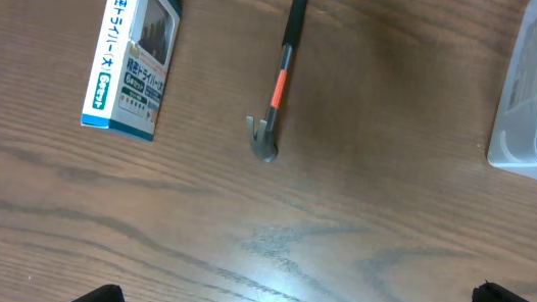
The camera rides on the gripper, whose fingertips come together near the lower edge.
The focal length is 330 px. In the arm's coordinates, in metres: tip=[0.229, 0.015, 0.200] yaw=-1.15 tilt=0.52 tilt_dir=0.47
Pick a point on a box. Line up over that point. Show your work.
Box: at (128, 79)
Spot straight below the gripper: (312, 233)
Error right in the image ≈ -0.142 m
Error up in the image ≈ 0.121 m
Image right, in the arm's axes = (cos(yaw), sin(yaw)) = (cos(-1.15), sin(-1.15)) = (0.408, -0.913)
Image up, in the arm's axes = (-sin(yaw), cos(yaw)) = (0.913, 0.408)
Move = error right × image right + error up × image up = -0.142 × (0.408, -0.913) + 0.121 × (0.913, 0.408) = (0.053, 0.179) m
New position = tip + move = (0.229, 0.015) + (0.053, 0.179) = (0.282, 0.194) m
Distance to move = √(0.053² + 0.179²) = 0.187 m
Lined up already (within 0.02 m)? 0.187 ≥ 0.02, so no
